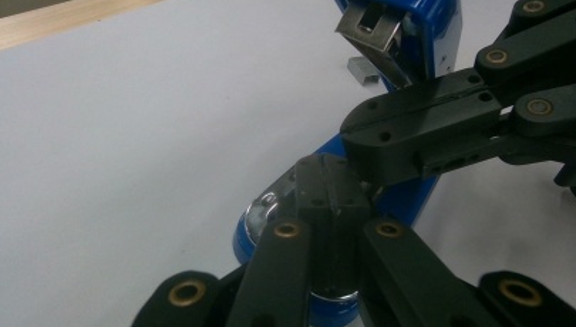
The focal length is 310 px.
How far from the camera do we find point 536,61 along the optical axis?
8.3 centimetres

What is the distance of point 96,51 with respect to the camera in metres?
0.215

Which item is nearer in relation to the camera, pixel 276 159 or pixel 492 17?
pixel 276 159

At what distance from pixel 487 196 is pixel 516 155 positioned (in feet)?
0.282

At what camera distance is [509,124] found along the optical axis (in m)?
0.079

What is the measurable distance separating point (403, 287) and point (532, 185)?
0.161m

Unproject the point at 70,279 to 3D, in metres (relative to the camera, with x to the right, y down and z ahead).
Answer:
(-0.081, 0.043, 0.115)

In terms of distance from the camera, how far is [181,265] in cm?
12.2

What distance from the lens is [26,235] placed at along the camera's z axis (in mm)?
125

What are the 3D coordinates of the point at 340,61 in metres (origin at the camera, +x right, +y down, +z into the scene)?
(0.040, -0.077, 0.233)

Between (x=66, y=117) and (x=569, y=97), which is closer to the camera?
(x=569, y=97)

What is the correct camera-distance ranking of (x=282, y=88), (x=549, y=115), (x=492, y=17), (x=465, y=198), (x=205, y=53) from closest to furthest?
(x=549, y=115) < (x=465, y=198) < (x=282, y=88) < (x=205, y=53) < (x=492, y=17)

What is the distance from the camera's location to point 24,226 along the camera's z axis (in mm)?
128

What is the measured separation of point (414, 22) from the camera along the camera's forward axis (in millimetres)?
80

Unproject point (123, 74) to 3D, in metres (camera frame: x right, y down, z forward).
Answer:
(-0.107, -0.058, 0.200)

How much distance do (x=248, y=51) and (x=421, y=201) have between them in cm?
16.3

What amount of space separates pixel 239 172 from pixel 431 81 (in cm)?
9.8

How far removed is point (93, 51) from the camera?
21.4cm

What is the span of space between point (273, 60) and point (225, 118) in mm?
72

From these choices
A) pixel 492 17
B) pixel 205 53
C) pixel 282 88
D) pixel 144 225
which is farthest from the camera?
pixel 492 17

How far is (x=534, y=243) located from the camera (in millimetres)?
141

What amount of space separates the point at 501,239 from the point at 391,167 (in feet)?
0.311

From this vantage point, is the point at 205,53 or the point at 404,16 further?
the point at 205,53
